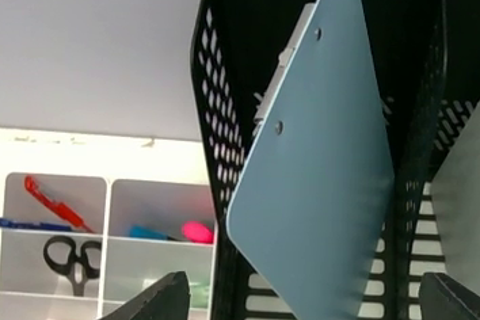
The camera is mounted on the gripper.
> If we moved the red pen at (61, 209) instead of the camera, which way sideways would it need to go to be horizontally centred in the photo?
right
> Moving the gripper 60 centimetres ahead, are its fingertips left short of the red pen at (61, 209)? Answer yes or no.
no
